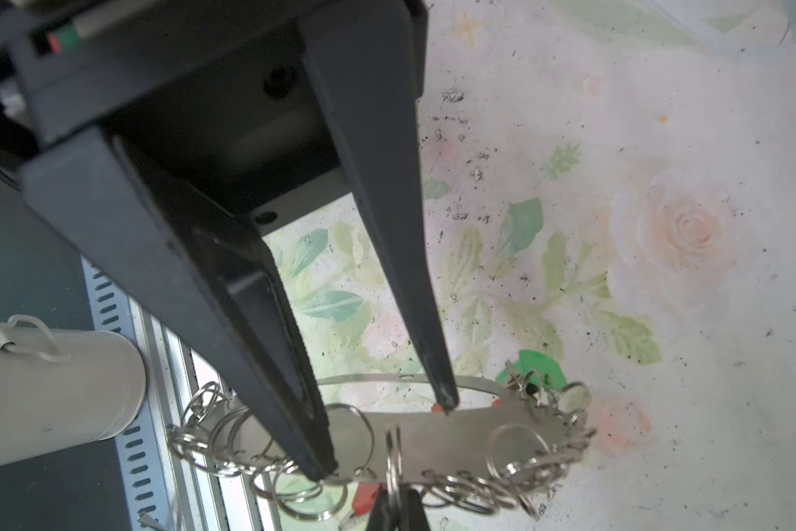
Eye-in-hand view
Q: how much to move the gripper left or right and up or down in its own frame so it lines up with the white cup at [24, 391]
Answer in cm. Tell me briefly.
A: Shift 23.6 centimeters to the left and 5.1 centimeters down.
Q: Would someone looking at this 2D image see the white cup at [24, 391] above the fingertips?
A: Yes.
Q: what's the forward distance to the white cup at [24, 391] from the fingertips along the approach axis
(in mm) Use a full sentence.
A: Along the tool axis, the white cup at [24, 391] sits beyond the tool tip by 114 millimeters.
